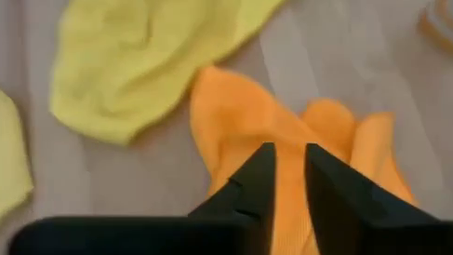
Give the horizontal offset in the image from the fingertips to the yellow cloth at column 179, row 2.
Left: 9.0 centimetres.
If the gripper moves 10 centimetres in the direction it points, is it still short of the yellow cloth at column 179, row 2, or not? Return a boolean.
True
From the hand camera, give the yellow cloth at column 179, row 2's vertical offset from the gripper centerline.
Up: 4.4 centimetres.
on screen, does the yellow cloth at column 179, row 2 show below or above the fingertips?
Above.
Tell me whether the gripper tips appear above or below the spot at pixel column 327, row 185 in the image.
Above.
